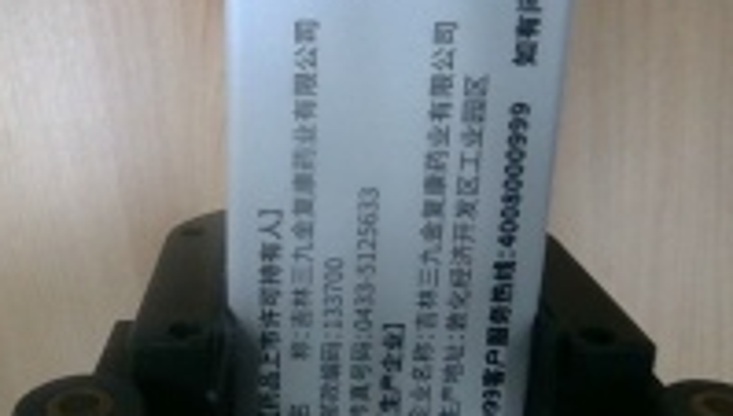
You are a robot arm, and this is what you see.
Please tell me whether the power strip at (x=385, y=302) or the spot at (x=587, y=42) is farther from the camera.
no power strip in this image

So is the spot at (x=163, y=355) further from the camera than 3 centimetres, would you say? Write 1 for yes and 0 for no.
1

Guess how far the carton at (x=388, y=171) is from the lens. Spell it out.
eight centimetres

